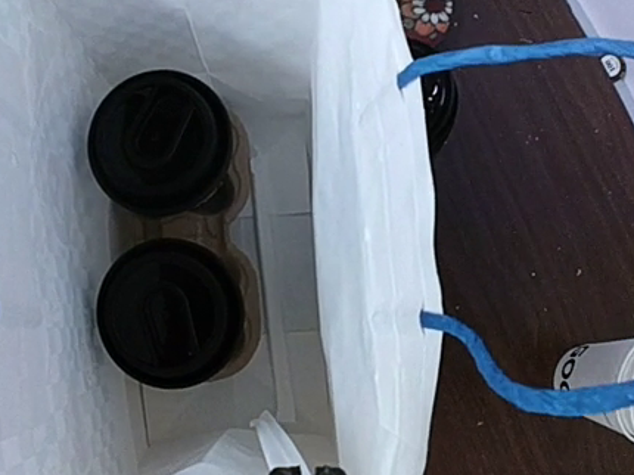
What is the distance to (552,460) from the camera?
1.346 ft

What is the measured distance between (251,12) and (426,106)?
0.534ft

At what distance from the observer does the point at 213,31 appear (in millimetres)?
273

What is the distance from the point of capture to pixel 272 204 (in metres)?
0.416

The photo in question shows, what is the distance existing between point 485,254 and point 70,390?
13.92 inches

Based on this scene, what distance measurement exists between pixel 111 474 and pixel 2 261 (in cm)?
15.5

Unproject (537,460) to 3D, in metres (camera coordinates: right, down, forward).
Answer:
(0.208, 0.211, 0.409)

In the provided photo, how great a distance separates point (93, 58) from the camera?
288 millimetres

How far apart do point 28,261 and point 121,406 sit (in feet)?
0.531

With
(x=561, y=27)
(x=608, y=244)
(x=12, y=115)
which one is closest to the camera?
(x=12, y=115)

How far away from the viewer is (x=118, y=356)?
0.267m

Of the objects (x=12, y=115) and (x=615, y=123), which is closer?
(x=12, y=115)

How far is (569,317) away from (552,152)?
0.533 feet

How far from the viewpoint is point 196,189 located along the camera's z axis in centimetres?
28.0

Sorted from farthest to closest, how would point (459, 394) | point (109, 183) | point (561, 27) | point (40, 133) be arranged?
1. point (561, 27)
2. point (459, 394)
3. point (109, 183)
4. point (40, 133)

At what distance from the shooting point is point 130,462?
0.295 metres

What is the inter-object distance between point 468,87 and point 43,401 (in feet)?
1.431

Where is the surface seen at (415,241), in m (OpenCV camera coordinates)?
(0.029, 0.001, 0.148)

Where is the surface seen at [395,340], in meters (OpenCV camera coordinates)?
(0.025, 0.033, 0.156)

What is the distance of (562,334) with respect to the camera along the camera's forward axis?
43.0 cm

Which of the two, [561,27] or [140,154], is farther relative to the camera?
[561,27]

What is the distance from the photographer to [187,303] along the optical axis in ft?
0.900

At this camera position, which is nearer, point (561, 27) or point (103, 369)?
point (103, 369)
